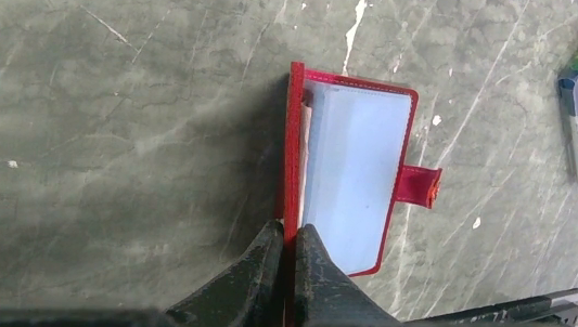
Is pixel (30, 47) less than 70 millimetres from the camera? Format: JSON

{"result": false}

Is pixel (179, 64) less than 100 millimetres from the camera? Format: JSON

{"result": false}

Is pixel (554, 103) less than 230 millimetres from the camera? Format: JSON

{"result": false}

Is pixel (178, 141) less than 84 millimetres from the camera? Format: JSON

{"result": false}

Is pixel (557, 174) less than 200 millimetres from the camera? Format: JSON

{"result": false}

Is pixel (313, 200) less than 400 millimetres from the camera? Format: JSON

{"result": true}

